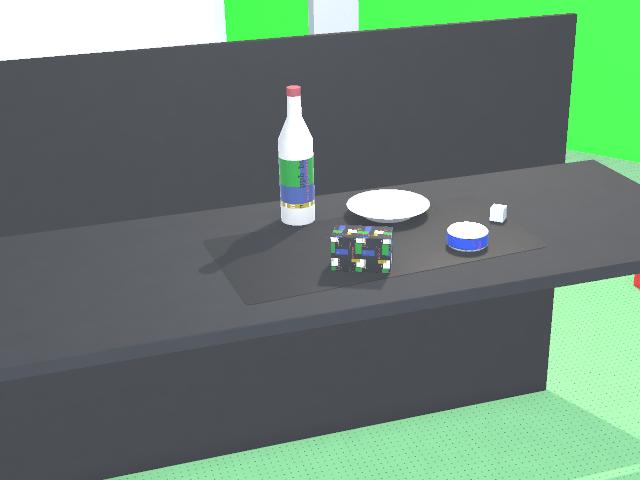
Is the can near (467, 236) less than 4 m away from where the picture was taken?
Yes

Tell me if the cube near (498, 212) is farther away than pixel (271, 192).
No

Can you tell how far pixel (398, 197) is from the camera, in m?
About 2.15 m

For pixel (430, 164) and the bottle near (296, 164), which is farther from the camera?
Pixel (430, 164)

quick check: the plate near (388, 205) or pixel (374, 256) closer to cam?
Pixel (374, 256)

